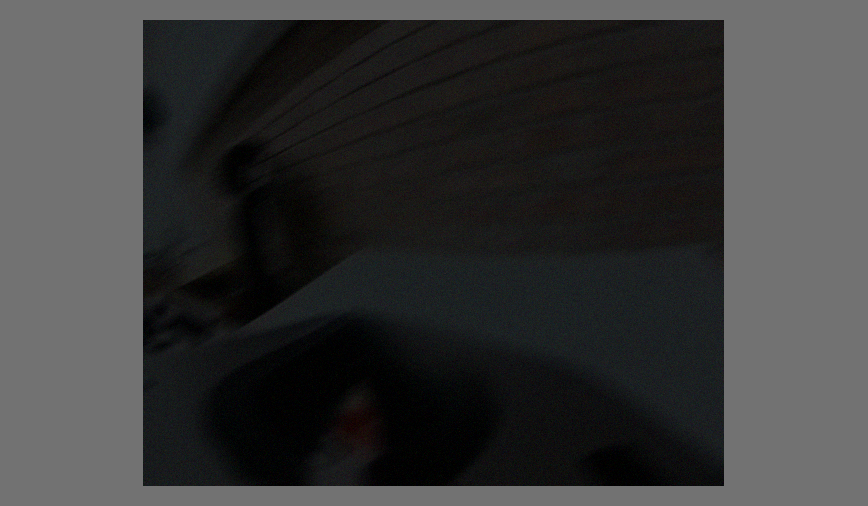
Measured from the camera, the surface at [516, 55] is 31.6cm away.
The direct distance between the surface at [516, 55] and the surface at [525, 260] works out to 36.3cm.
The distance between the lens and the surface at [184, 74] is 49.3cm.
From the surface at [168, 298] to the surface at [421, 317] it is 33.3cm.
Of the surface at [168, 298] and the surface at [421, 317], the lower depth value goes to the surface at [168, 298].
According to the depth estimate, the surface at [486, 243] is 51.1cm from the camera.
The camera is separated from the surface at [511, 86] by 34.6cm.
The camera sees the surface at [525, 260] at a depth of 46.9cm.
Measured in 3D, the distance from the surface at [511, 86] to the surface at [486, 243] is 30.0cm.
